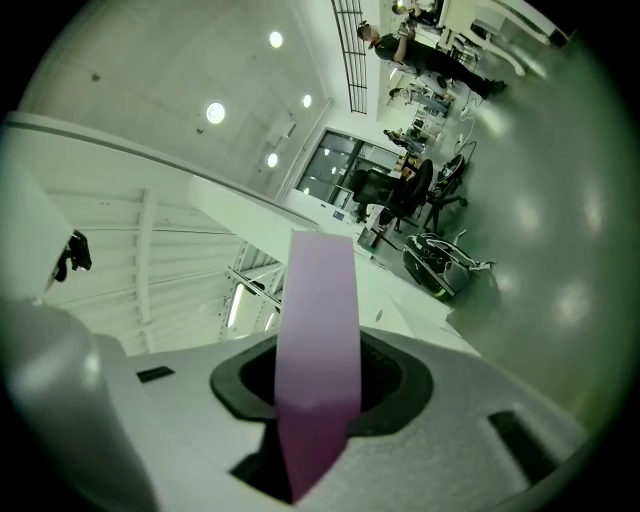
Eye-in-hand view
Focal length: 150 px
Judging by depth only, is the surface at (300, 187) nearer to the viewer than the folder seen at (318, 321)? Answer in JSON. Answer: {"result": false}
Judging by depth only, is the surface at (188, 216) nearer to the viewer than the surface at (270, 121)? Answer in JSON. Answer: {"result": true}
Judging by depth only, is the surface at (397, 325) nearer to the viewer than the surface at (305, 311)? Answer in JSON. Answer: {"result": false}
Judging by depth only, is the surface at (219, 140) nearer to the viewer than the surface at (328, 123)? Answer in JSON. Answer: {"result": true}
Distance of the surface at (219, 140) relative to the folder seen at (318, 321)? Measure in metres. Round it. Answer in JSON. Answer: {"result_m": 5.8}
